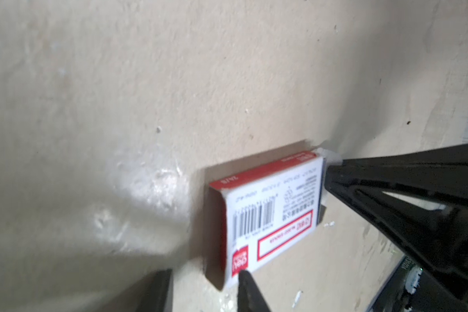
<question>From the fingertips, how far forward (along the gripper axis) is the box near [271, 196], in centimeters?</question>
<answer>2.8</answer>
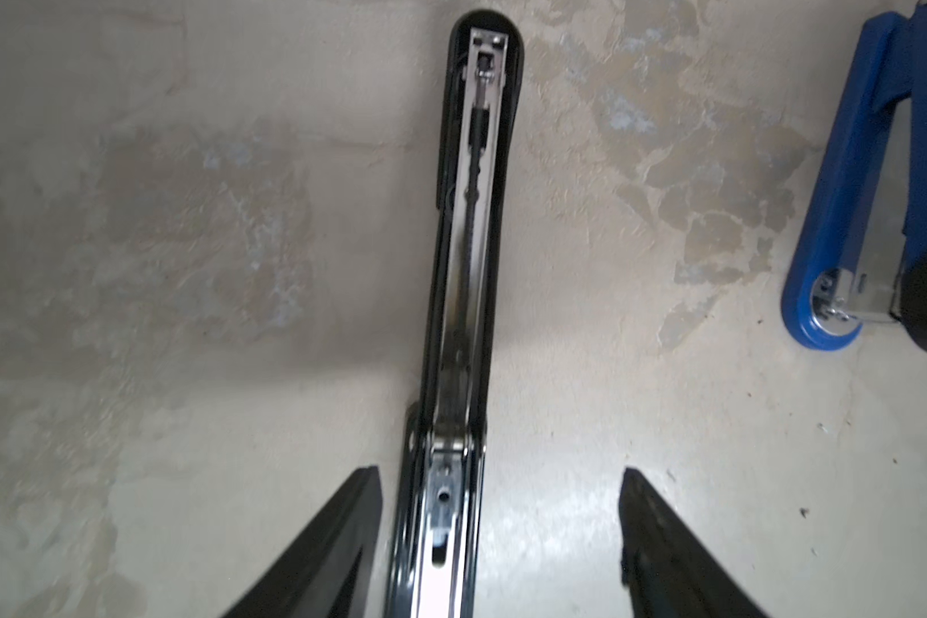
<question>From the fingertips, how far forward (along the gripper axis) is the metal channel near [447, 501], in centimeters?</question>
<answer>2.2</answer>
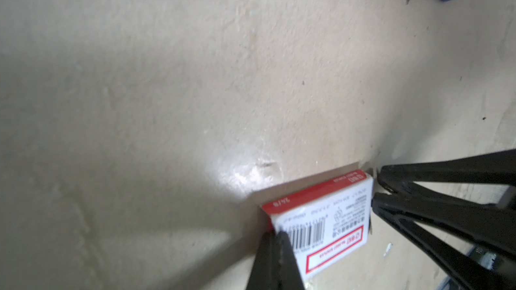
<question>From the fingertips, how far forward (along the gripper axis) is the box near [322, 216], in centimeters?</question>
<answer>1.3</answer>
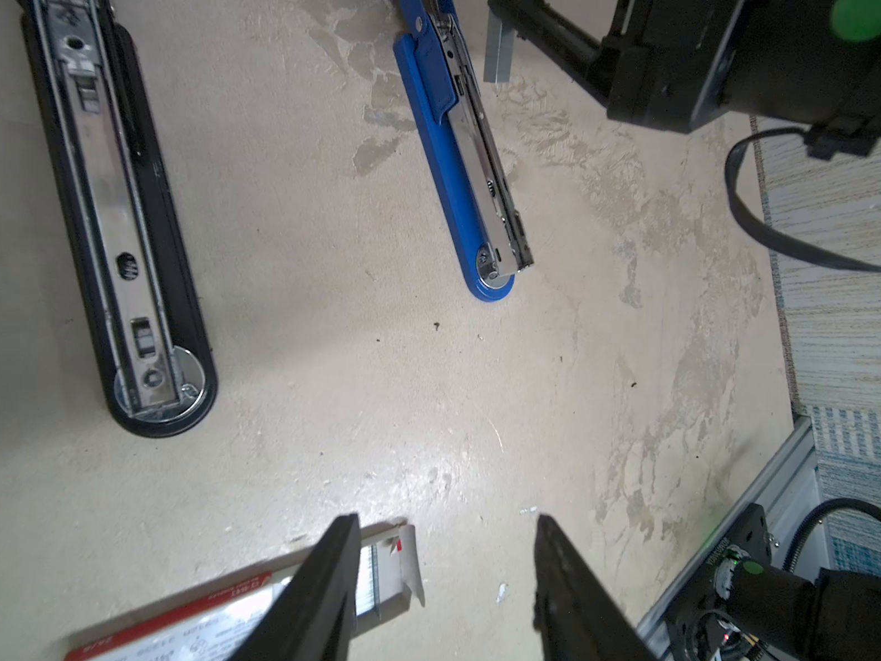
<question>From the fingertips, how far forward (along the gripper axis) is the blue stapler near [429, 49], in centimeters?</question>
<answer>18.4</answer>
